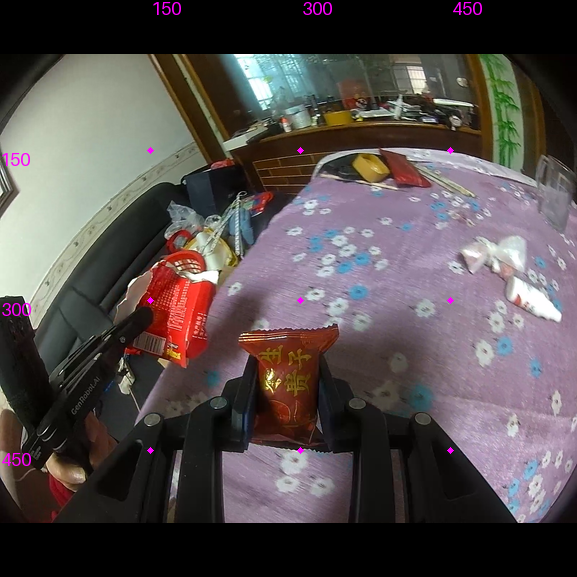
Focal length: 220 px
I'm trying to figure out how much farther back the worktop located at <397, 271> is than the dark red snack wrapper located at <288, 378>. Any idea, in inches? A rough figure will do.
The depth of the worktop located at <397, 271> exceeds that of the dark red snack wrapper located at <288, 378> by 6 in.
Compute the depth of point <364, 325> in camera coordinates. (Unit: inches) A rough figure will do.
Seen from the camera, point <364, 325> lies at a depth of 9 in.
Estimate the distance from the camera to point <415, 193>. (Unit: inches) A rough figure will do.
From the viewpoint of this photo, point <415, 193> is 13 in away.
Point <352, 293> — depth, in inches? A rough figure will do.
Point <352, 293> appears at a camera distance of 10 in.
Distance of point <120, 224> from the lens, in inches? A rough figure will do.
The estimated depth of point <120, 224> from the camera is 36 in.
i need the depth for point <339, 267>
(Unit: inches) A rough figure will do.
From the viewpoint of this photo, point <339, 267> is 11 in away.
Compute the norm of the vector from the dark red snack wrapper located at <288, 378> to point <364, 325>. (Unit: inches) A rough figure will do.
The direct distance between the dark red snack wrapper located at <288, 378> and point <364, 325> works out to 6 in.
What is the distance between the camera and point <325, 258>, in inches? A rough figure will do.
Point <325, 258> is at a depth of 12 in.
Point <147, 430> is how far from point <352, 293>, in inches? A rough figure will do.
In the real scene, point <352, 293> and point <147, 430> are separated by 9 in, point to point.
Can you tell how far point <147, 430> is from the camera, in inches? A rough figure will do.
The image puts point <147, 430> at a depth of 2 in.
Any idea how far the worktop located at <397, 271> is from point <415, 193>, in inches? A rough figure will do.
The Euclidean distance from the worktop located at <397, 271> to point <415, 193> measures 9 in.
